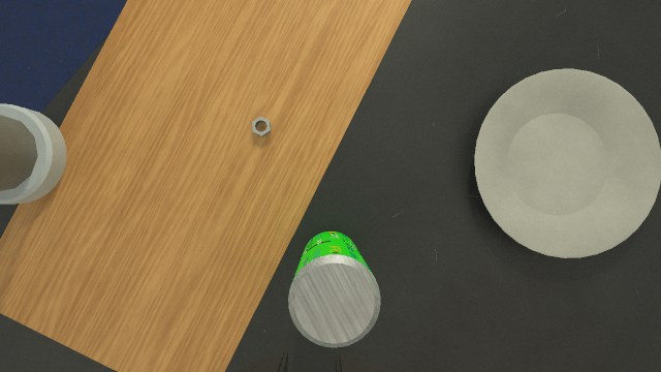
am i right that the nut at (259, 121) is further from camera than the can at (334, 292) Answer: yes
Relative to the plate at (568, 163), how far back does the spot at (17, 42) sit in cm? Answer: 84 centimetres
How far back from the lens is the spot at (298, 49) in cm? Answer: 33 centimetres
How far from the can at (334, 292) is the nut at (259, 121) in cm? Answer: 19 centimetres
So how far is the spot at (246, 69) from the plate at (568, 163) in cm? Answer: 32 centimetres
